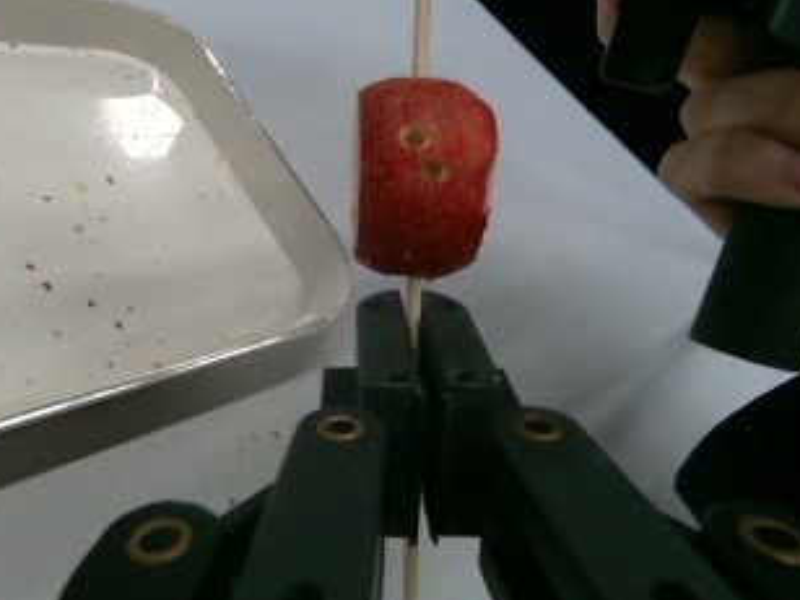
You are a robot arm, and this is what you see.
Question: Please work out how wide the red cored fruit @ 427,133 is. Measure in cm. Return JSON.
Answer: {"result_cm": 1.7}

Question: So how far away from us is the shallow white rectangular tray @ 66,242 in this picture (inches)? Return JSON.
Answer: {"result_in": 5.9}

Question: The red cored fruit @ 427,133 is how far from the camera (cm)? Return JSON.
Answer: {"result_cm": 6.8}

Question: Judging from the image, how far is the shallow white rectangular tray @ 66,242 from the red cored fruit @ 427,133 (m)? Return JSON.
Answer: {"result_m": 0.119}

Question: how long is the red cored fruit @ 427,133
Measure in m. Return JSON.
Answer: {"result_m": 0.025}

